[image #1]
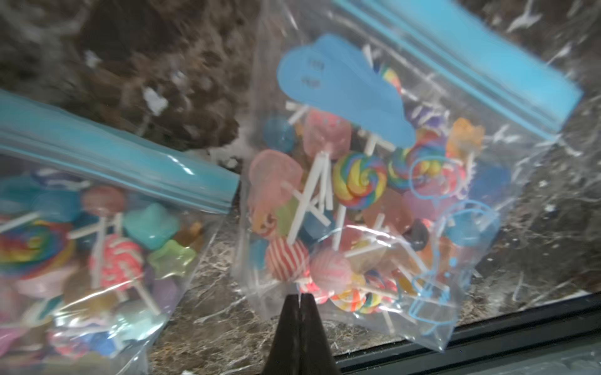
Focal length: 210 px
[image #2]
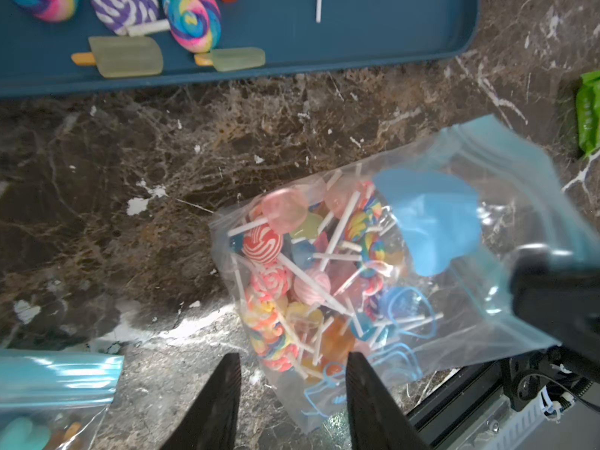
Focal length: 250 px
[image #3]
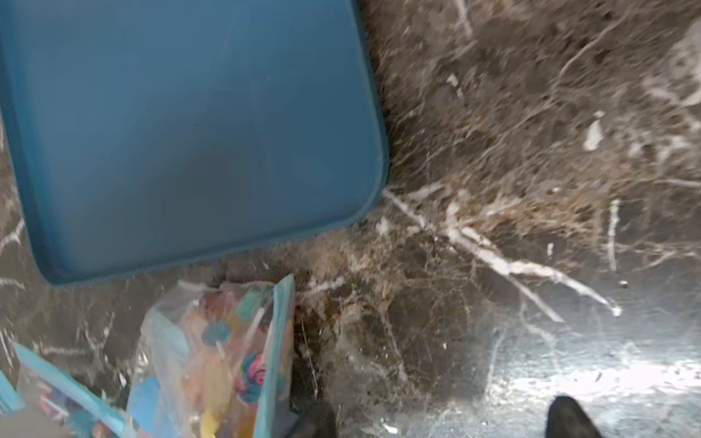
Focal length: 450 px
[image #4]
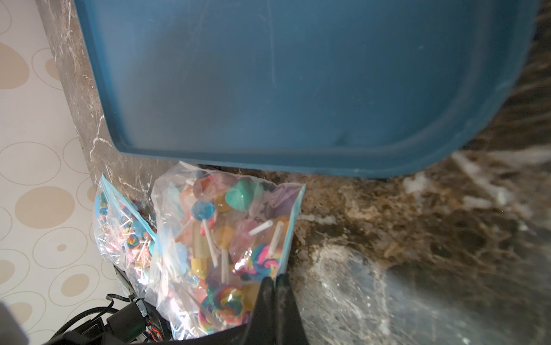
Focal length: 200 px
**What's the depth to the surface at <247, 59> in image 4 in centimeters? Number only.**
11.0

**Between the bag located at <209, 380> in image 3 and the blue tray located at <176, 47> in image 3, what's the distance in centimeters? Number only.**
20.0

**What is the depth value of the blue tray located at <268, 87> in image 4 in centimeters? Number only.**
10.6

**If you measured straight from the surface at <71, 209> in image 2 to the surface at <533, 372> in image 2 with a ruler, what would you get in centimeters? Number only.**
41.2

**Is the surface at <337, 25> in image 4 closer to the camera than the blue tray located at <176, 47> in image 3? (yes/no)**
yes

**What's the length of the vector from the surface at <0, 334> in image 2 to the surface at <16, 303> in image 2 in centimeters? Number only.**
1.4

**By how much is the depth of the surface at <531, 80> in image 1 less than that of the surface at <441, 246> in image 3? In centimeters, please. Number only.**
11.7

